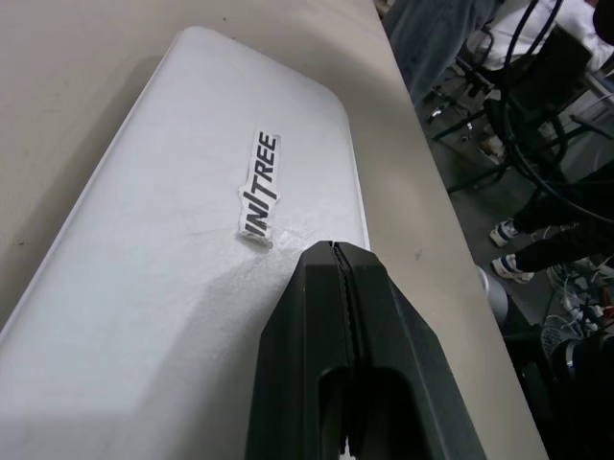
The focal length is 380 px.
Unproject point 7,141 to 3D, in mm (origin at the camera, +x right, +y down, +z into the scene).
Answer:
(-90, -27, 111)

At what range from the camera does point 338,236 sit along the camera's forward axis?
0.399 feet

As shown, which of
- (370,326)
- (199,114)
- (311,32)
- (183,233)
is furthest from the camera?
(311,32)

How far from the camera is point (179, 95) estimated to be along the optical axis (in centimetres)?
12.3

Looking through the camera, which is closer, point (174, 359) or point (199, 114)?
point (174, 359)

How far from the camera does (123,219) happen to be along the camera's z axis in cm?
8.8

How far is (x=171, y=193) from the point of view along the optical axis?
0.320ft

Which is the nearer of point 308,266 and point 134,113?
point 308,266

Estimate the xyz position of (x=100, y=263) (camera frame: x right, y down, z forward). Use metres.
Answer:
(-0.044, 0.007, 0.080)

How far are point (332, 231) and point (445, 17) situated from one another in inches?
38.15

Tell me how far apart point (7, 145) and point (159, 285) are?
0.074 metres

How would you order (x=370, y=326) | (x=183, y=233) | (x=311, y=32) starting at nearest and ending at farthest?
(x=370, y=326), (x=183, y=233), (x=311, y=32)

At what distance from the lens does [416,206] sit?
0.214 m

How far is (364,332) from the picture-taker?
0.206 ft

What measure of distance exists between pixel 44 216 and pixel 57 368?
5.6 centimetres

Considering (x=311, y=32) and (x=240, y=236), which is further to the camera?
(x=311, y=32)

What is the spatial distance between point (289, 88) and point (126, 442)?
14.2 centimetres

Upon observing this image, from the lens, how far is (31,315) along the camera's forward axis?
0.071m

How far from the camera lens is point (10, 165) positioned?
0.353 feet

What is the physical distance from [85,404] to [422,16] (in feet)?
3.447

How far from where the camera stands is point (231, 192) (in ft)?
0.354

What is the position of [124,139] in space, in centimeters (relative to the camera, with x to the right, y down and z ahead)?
(-5.2, -2.6, 10.5)

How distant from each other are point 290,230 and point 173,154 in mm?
40
